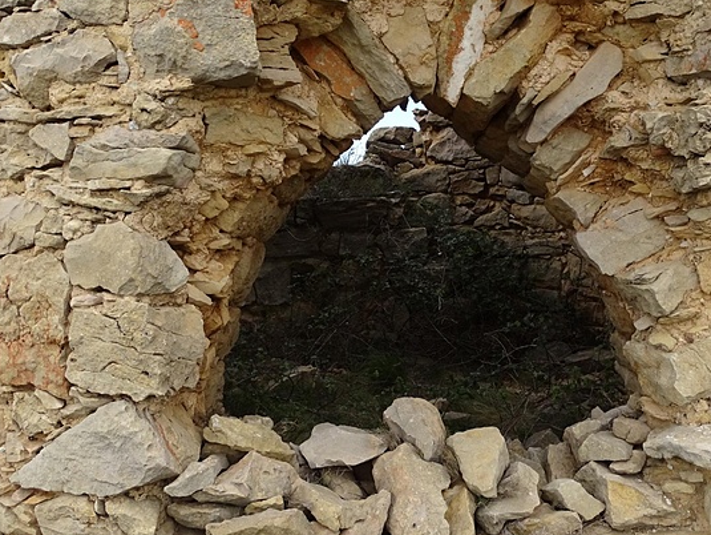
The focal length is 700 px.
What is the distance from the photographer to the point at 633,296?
309 centimetres

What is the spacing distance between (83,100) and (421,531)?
7.13 feet

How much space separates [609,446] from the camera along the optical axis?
10.4 ft

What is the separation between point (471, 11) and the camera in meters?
3.20

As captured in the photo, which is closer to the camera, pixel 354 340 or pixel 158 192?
pixel 158 192

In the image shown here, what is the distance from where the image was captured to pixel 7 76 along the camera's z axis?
296 cm

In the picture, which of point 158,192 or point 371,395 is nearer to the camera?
point 158,192

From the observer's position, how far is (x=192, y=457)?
2.89 metres

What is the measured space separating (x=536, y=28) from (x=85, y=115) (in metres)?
2.00

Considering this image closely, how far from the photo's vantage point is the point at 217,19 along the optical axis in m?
2.66

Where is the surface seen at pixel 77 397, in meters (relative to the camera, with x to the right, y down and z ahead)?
(-1.05, 0.49, 2.79)

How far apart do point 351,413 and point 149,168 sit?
8.49ft

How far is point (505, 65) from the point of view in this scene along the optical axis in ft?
10.5

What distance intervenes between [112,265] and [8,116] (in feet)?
2.57

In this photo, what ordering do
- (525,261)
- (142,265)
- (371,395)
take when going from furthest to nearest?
1. (525,261)
2. (371,395)
3. (142,265)

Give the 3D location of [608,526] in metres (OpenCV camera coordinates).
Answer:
(1.10, 1.12, 3.03)

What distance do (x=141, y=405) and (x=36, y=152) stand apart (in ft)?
3.55

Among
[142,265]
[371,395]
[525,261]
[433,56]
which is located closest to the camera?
[142,265]

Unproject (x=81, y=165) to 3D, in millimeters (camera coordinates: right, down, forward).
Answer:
(-1044, -393, 2775)

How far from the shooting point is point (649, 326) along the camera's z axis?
3.09 metres

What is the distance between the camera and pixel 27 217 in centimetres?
286

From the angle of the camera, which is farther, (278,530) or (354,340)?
(354,340)

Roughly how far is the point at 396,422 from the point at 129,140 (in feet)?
5.58
